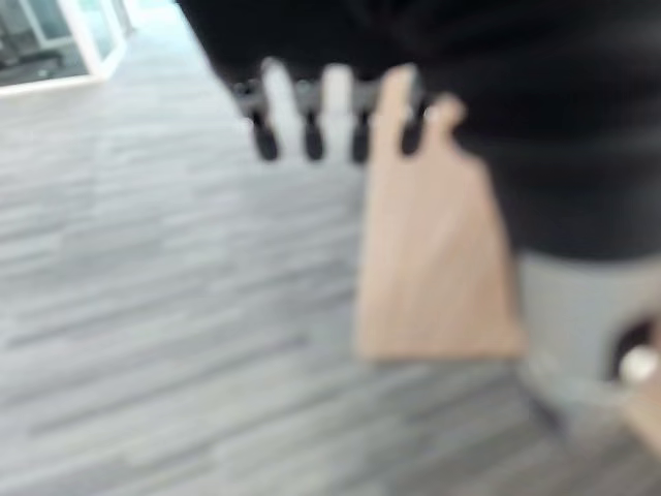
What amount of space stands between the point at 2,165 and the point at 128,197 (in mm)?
479

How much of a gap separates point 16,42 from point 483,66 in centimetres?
261.3

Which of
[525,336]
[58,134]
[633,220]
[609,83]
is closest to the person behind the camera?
[609,83]

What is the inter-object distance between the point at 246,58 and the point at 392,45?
1.54 inches

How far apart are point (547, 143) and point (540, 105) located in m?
0.010

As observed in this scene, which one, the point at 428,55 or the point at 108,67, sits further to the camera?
the point at 108,67

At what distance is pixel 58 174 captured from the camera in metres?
0.913

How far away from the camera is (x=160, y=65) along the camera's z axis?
157.4 cm

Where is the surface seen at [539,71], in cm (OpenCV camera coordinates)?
(5.0, -4.8, 7.9)

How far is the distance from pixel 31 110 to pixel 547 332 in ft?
5.788

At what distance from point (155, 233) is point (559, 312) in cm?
80.0

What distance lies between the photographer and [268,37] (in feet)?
0.269

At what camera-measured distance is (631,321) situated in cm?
12.9

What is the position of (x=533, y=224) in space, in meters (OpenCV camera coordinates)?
(0.070, -0.015, 0.116)

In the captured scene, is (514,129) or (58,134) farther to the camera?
(58,134)

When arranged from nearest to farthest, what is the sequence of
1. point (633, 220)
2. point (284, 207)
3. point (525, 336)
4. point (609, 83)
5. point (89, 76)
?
point (609, 83) → point (633, 220) → point (525, 336) → point (284, 207) → point (89, 76)

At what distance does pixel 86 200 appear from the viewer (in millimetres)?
831

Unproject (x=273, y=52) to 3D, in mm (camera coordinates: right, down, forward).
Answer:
(-17, -57, 86)

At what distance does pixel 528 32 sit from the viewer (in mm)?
75

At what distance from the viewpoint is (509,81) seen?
0.280 ft

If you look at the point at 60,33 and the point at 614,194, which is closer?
the point at 614,194

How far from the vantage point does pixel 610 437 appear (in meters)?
0.448

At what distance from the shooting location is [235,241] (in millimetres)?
724
